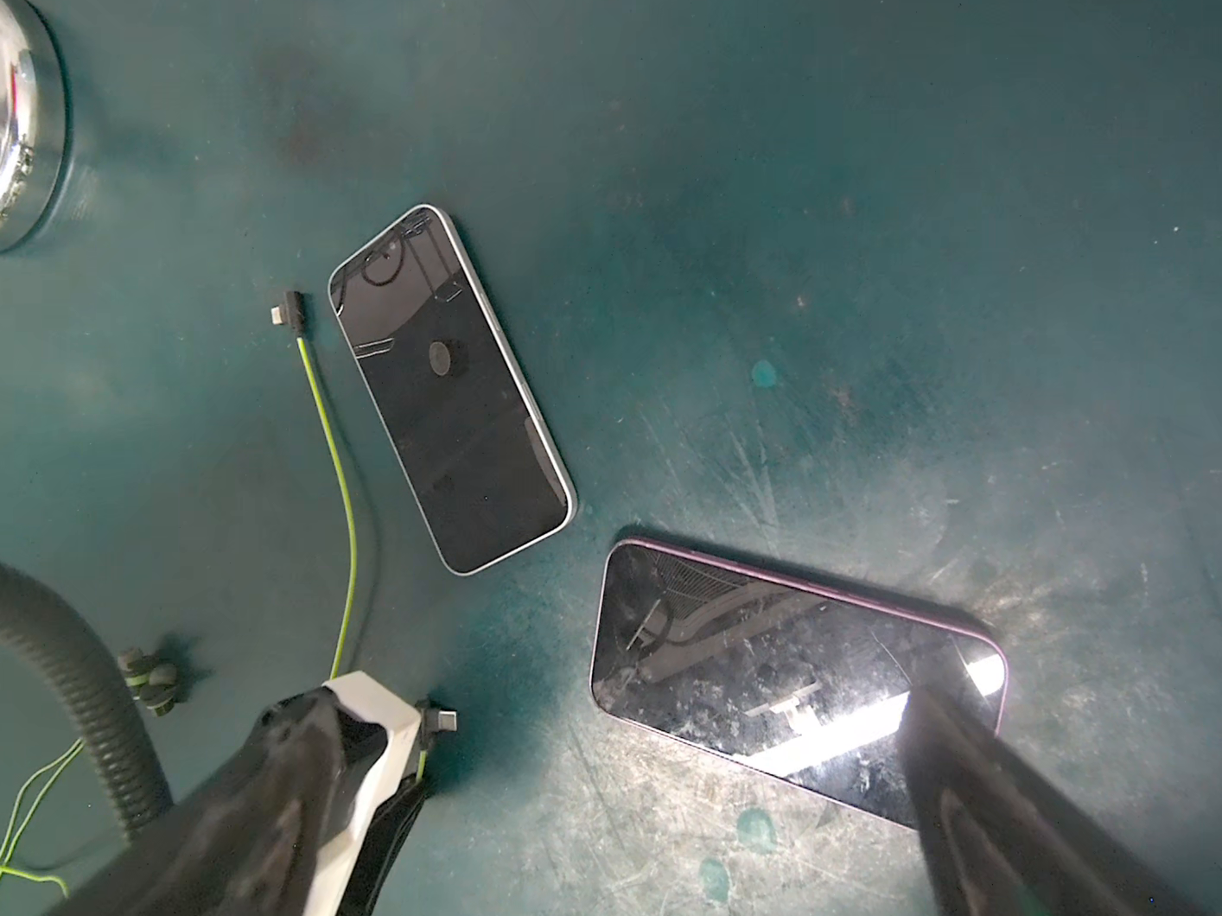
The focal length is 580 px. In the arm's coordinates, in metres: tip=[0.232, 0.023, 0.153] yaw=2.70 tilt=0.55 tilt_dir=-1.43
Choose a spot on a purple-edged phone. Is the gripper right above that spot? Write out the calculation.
Purple-edged phone: at (770, 668)
Where the gripper would land: (728, 527)
Gap right in the image ≈ 0.017 m
Gap up in the image ≈ -0.050 m
Image right, in the arm's axes = (cos(yaw), sin(yaw)) = (cos(2.70), sin(2.70)) = (-0.904, 0.427)
Image up, in the arm's axes = (-sin(yaw), cos(yaw)) = (-0.427, -0.904)
Move = gap right × image right + gap up × image up = 0.017 × (-0.904, 0.427) + (-0.050) × (-0.427, -0.904) = (0.006, 0.052) m
Goal = tip + move = (0.232, 0.023) + (0.006, 0.052) = (0.238, 0.075) m
Distance to move = √(0.006² + 0.052²) = 0.052 m
Lined up (within 0.02 m)? 0.052 ≥ 0.02, so no
